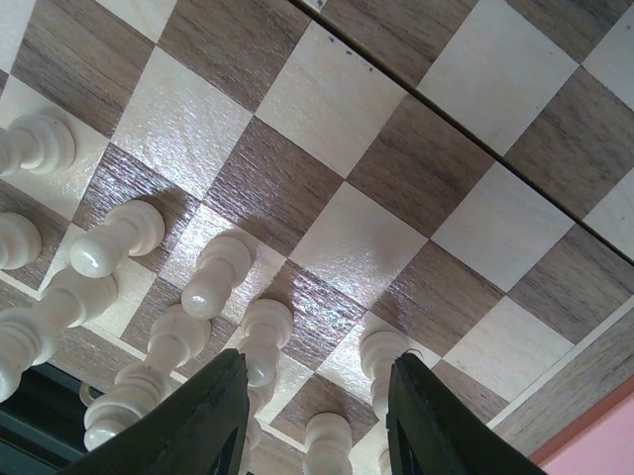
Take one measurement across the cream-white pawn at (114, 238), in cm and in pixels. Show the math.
True size: about 2.7 cm
Endpoints: (70, 263), (159, 215)
Size in the image = sqrt((159 - 70)^2 + (263 - 215)^2) = 101 px
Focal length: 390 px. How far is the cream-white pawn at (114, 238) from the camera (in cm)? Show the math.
Depth = focal length * true size / size in the image = 390 * 2.7 / 101 = 10.4 cm
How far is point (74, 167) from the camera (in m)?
0.113
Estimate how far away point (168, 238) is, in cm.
11.9
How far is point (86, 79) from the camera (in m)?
0.105
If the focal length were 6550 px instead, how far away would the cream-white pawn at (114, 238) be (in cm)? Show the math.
Depth = focal length * true size / size in the image = 6550 * 2.7 / 101 = 175.1 cm
